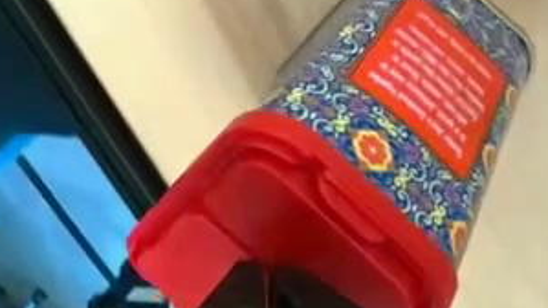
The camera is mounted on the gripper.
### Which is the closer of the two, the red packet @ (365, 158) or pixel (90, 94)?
The red packet @ (365, 158), by the look of it.

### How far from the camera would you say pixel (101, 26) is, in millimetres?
Approximately 177 millimetres.

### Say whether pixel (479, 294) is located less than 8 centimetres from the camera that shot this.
No

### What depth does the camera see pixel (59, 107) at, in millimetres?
I'd say 208 millimetres.

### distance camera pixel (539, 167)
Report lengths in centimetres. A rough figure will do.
Pixel (539, 167) sits about 15 centimetres away.

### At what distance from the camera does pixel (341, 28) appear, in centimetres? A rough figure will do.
It's about 11 centimetres away.

